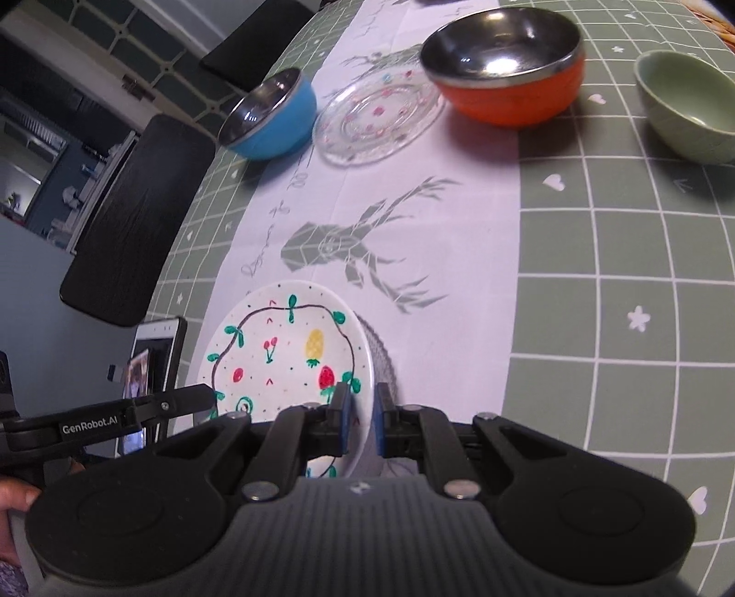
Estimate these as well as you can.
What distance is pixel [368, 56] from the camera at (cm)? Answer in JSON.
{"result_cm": 40.1}
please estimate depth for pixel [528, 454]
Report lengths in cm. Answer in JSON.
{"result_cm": 7.0}
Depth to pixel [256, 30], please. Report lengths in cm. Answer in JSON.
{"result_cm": 62.9}
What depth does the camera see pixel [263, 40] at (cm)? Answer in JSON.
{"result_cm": 64.1}
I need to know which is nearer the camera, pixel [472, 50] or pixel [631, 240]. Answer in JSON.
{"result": "pixel [631, 240]"}
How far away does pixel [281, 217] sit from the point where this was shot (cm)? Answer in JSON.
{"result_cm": 33.5}
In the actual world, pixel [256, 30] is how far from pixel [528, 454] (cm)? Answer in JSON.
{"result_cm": 98.0}
